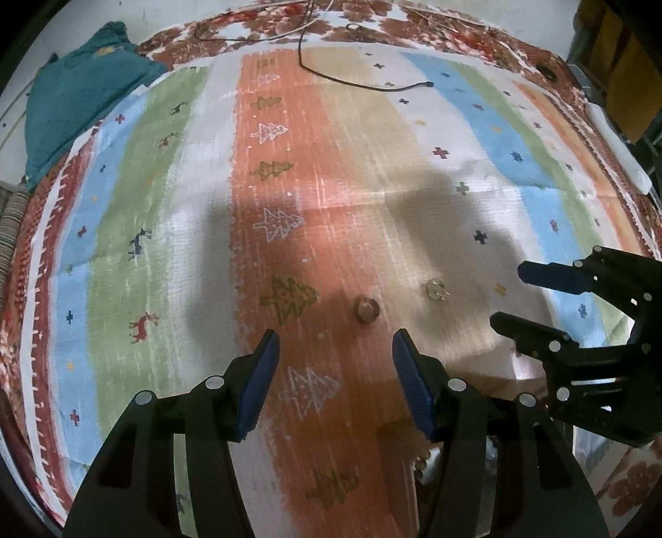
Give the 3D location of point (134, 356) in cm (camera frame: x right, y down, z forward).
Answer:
(-17.5, 7.3, 16.1)

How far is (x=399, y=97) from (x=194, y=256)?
0.334m

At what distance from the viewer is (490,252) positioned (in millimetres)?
217

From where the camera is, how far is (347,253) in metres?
0.207

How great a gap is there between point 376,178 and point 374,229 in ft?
0.197

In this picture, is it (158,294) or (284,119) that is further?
(284,119)

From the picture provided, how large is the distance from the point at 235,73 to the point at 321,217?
33.5 centimetres

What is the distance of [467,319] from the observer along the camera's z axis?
0.194m

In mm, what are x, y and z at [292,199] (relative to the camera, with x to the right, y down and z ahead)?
(-38, -67, 220)

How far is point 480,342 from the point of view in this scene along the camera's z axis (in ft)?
0.615

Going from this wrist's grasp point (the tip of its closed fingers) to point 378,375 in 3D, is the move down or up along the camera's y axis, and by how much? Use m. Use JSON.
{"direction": "down", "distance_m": 0.040}

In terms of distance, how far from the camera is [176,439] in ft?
0.459

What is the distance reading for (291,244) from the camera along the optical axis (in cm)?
20.5

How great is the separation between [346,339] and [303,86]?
13.18 inches

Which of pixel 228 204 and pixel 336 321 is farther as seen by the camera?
pixel 228 204

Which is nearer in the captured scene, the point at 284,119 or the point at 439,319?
the point at 439,319

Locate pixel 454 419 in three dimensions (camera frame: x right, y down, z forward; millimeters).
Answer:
(36, 44, 61)

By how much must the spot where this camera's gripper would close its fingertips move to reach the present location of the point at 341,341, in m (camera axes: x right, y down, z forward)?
(0.005, 0.014, 0.049)

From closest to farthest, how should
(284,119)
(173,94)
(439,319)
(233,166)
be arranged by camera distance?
(439,319), (233,166), (284,119), (173,94)

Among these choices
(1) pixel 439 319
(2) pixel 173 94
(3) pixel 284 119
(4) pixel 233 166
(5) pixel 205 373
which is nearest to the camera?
(5) pixel 205 373

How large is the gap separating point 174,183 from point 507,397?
15.24 inches

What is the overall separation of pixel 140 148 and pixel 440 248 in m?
0.396

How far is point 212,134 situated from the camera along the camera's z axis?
24.7 centimetres

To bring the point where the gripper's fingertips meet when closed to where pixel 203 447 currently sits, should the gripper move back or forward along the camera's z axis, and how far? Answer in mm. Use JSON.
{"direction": "back", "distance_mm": 83}

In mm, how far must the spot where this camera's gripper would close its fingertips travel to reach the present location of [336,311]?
58

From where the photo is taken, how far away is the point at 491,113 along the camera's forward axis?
0.311 metres

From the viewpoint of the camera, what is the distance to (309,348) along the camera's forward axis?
175 mm
